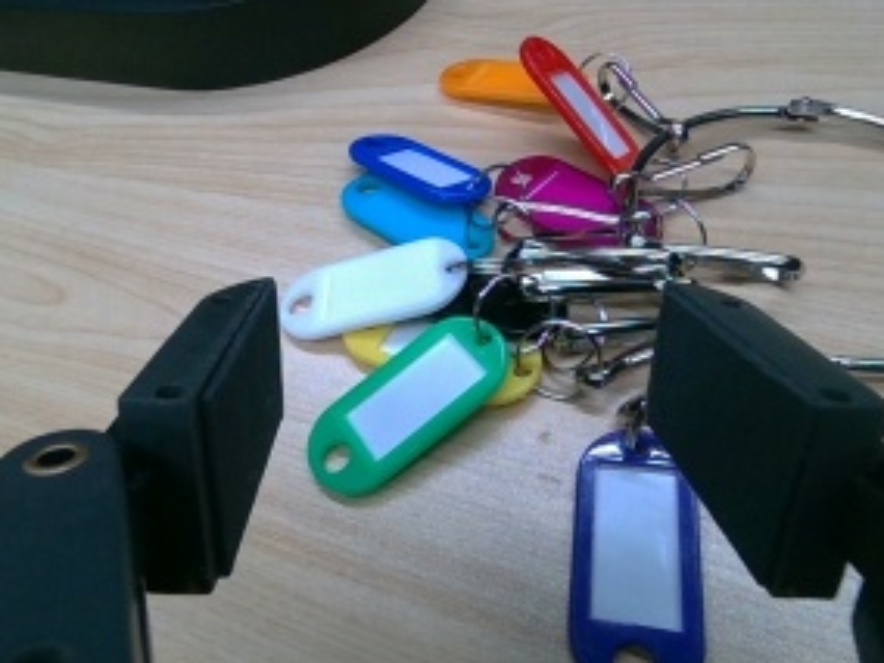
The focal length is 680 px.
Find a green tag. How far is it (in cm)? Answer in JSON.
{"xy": [406, 406], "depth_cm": 13.8}
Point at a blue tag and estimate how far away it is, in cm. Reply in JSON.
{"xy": [630, 552], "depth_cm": 11.7}
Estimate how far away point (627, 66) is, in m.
0.193
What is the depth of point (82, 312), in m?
0.178
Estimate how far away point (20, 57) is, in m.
0.261
